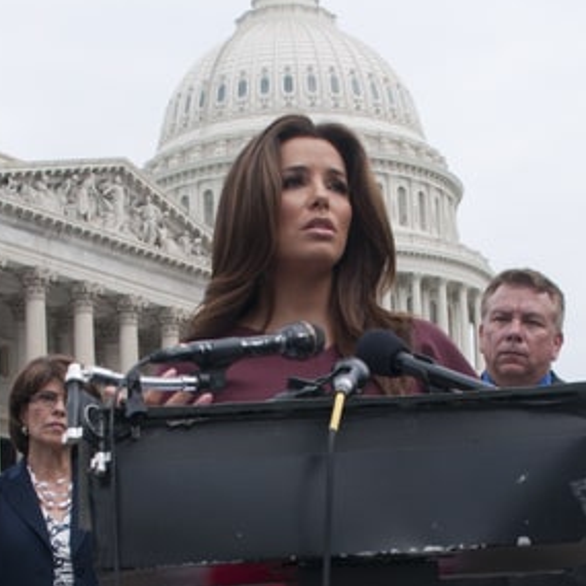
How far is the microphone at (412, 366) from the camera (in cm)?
287.7
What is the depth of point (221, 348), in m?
2.844
